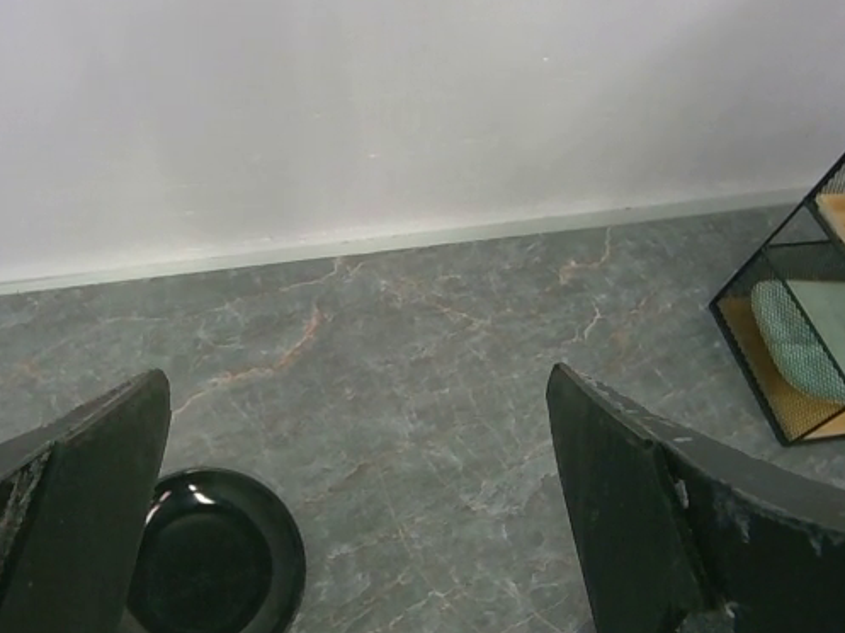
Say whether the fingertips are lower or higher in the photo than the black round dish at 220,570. higher
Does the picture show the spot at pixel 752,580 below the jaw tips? yes
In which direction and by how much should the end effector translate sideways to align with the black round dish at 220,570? 10.3 centimeters left
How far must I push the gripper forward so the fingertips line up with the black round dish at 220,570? about 7.6 centimeters
